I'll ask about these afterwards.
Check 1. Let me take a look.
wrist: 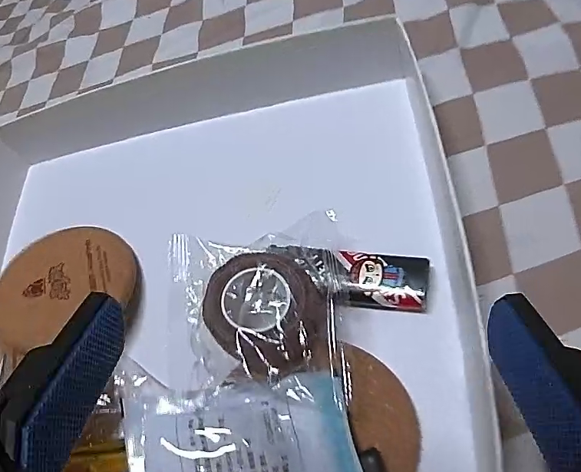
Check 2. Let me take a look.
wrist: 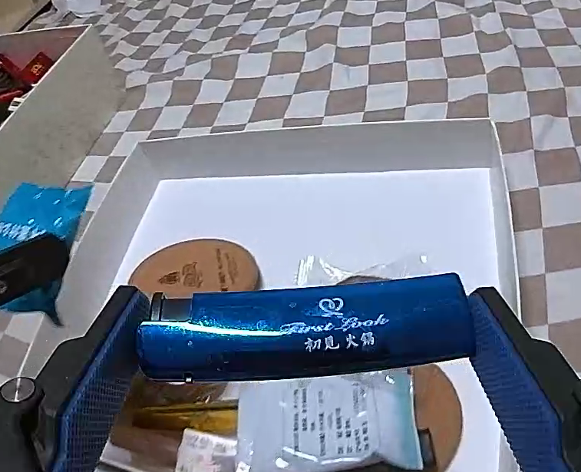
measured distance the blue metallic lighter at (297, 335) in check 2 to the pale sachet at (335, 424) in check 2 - 6.2 inches
